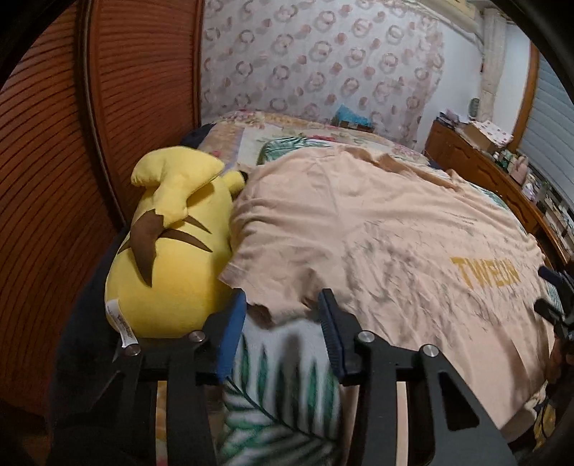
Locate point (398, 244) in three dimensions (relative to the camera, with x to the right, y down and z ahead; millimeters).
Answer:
(119, 2, 206)

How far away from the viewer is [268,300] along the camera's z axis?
15.4 centimetres

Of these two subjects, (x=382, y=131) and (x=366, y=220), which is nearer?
(x=366, y=220)

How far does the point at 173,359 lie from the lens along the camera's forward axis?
62 mm

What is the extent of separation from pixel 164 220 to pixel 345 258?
0.767 feet

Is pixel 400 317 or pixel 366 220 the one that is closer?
pixel 400 317

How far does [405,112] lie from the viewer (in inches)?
64.32

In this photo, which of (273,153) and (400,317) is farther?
(273,153)

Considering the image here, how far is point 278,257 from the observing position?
18.0cm

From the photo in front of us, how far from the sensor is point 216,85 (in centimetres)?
159.6

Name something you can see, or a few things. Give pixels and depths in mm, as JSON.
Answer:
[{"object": "bed", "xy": [273, 412], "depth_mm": 102}, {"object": "yellow plush toy", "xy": [169, 258], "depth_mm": 252}]

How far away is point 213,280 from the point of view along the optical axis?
0.920 ft

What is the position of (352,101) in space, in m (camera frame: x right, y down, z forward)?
(0.653, -1.284, 1.677)

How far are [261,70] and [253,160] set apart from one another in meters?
1.413

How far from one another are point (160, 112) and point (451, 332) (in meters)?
0.991

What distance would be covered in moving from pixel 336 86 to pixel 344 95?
0.112m

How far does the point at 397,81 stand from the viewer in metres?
1.433

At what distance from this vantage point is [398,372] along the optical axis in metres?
0.062
